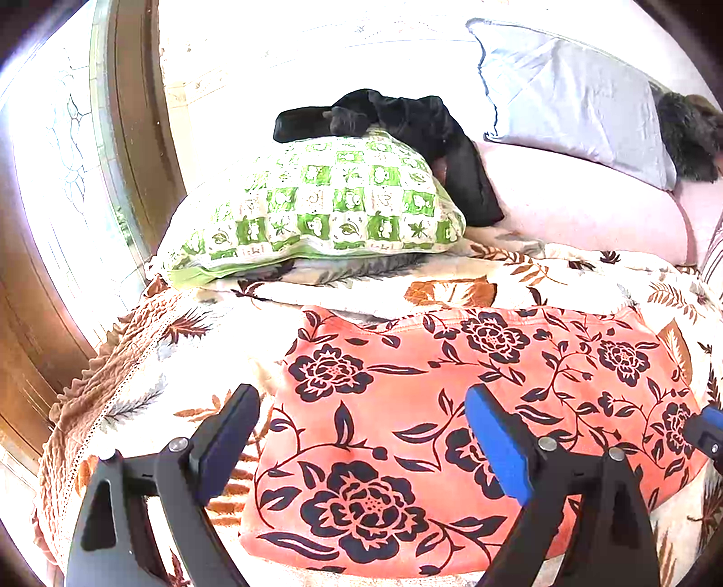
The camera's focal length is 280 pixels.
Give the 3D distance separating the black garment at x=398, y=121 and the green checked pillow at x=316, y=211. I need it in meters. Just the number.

0.272

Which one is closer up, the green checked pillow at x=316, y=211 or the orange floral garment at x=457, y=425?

orange floral garment

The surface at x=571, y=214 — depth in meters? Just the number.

0.399

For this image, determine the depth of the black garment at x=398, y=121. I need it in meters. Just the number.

0.433

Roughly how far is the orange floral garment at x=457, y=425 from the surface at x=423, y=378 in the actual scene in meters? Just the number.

0.048

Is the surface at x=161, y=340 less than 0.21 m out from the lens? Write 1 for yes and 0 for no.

0

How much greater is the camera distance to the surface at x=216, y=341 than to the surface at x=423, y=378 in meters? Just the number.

0.109

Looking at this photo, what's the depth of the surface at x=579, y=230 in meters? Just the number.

0.404

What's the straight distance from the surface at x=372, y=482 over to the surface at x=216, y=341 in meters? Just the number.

0.268

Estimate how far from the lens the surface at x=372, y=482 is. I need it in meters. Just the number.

0.157

